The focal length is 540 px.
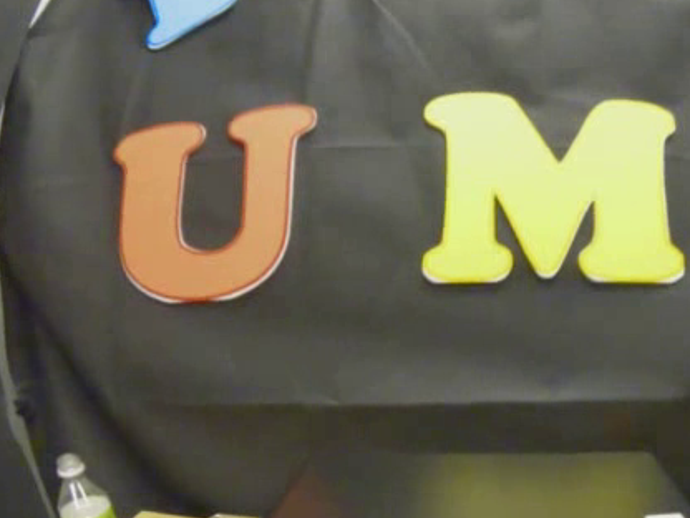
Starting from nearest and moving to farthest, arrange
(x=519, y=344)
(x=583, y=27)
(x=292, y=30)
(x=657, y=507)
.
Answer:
(x=657, y=507) → (x=519, y=344) → (x=583, y=27) → (x=292, y=30)

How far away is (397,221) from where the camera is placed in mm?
688

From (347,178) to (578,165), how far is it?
297mm

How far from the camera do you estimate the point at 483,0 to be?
2.395 feet

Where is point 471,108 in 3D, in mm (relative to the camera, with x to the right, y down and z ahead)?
(154, -240, 705)

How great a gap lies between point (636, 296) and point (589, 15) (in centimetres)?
50.6

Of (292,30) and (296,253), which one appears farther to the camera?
(292,30)

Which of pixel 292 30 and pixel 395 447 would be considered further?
pixel 292 30

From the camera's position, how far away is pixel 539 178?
66.7 centimetres

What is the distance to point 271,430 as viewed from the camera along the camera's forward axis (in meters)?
0.678

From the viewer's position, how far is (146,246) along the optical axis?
75.1 cm

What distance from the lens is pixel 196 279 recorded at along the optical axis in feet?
2.387

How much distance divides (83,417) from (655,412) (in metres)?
0.840

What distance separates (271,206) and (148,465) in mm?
457

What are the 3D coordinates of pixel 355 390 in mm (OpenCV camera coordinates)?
(11, 186, 658)

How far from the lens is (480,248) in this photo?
2.175 feet

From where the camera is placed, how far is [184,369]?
0.715 meters

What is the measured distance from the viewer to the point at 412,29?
2.440 feet

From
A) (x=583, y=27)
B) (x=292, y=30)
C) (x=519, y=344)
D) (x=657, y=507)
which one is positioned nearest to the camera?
(x=657, y=507)

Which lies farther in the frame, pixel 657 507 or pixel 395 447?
pixel 395 447

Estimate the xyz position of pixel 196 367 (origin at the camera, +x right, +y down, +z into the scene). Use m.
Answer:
(-0.207, 0.154, 0.711)

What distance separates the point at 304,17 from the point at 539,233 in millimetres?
530

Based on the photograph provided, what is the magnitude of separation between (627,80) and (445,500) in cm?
68.5
